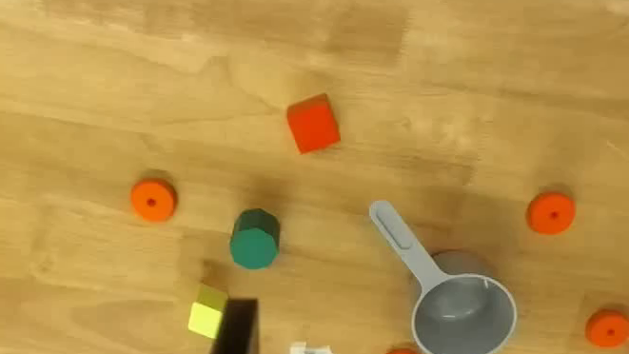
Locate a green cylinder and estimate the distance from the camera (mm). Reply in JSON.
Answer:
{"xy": [255, 246], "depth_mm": 544}

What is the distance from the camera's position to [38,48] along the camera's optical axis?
1.765ft

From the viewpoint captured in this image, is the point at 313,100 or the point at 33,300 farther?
the point at 33,300

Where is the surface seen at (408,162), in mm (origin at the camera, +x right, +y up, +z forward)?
(77, 12, 574)

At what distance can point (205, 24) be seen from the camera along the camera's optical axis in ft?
1.748

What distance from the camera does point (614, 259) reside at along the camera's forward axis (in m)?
0.607

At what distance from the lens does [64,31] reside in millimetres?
534

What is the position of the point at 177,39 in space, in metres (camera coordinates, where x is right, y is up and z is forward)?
(-0.103, 0.103, 0.537)

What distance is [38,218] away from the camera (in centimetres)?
58.9

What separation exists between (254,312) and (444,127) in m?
0.442

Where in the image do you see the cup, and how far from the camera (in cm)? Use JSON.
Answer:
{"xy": [463, 339], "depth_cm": 60.8}

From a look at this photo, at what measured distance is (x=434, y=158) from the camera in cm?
57.3

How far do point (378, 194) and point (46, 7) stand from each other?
292 millimetres

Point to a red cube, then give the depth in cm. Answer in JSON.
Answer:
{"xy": [313, 123], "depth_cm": 52.9}

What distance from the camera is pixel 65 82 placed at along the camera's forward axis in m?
0.548

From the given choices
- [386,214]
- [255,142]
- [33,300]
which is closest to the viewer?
[386,214]

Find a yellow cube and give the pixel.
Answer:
(206, 314)

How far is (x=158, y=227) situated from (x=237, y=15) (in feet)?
0.623

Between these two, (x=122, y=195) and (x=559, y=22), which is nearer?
(x=559, y=22)

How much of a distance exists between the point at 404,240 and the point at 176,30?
233mm

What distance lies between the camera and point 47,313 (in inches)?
24.53
